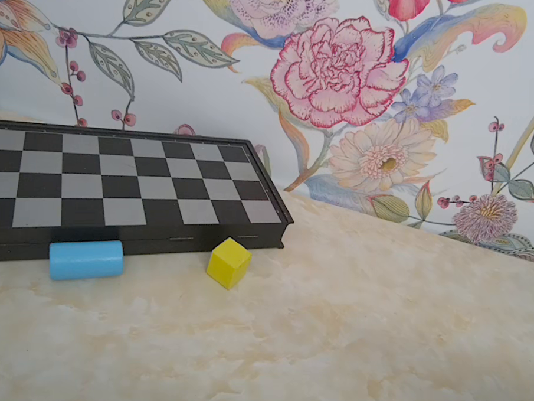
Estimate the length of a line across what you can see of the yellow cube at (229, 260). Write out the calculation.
Actual size: about 4.0 cm
Edge pixels: (215, 280), (241, 245)
Size in pixels = sqrt((241 - 215)^2 + (280 - 245)^2) = 44 px
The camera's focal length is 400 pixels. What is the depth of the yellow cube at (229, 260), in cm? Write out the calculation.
Distance = focal length * actual size / size in pixels = 400 * 4.0 / 44 = 36.4 cm
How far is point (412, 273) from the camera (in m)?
0.49
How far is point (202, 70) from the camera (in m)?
0.49
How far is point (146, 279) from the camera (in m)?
0.37
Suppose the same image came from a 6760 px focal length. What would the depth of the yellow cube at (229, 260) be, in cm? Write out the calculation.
Distance = focal length * actual size / size in pixels = 6760 * 4.0 / 44 = 614.5 cm
